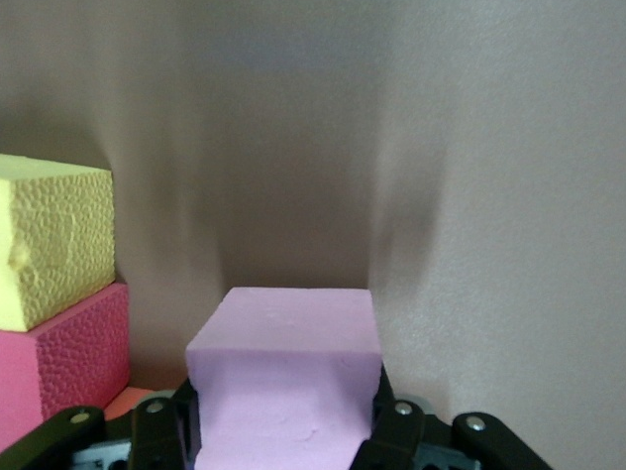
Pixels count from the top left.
Can you estimate how far pixel (190, 434) is from the yellow block near (51, 240)? Tell me briefly.
=> Somewhere around 9.6 centimetres.
Can you estimate how far the pale pink block near (285, 379) is from pixel (525, 36)? Tell me briefly.
=> Somewhere around 15.6 centimetres.
Can you estimate how far pixel (185, 236) is from pixel (315, 226)? Tell me briefly.
=> Somewhere around 6.5 centimetres.
Can you estimate how far pixel (425, 68) is from pixel (530, 45)? Tell me briefly.
=> Somewhere around 4.0 centimetres.
Can you tell how far the yellow block near (51, 240) is from the camera? Tell me briefly.
=> About 15.3 centimetres.
how far away is the pale pink block near (285, 379) from the camera in this shot
Tell me briefly.
=> Maybe 12.1 centimetres.
How far away does pixel (530, 45) sit from the point where this was shot? Tell me briefly.
=> That's 14.9 centimetres.
